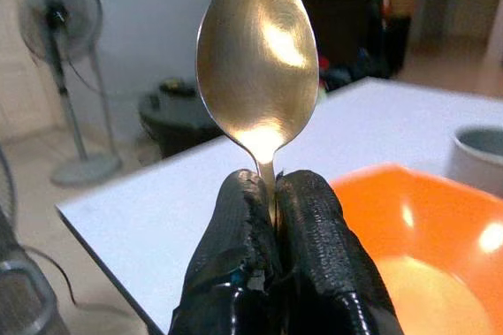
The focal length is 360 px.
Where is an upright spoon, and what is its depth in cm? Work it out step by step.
Position in the image: (259, 45)
Edges: (196, 76), (318, 76)
Size in pixels = 318 - 196 = 122 px
Actual size: about 4.1 cm
Distance = focal length * actual size / size in pixels = 360 * 4.1 / 122 = 12.1 cm
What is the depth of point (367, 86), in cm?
79.0
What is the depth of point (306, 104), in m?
0.117
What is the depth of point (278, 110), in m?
0.114
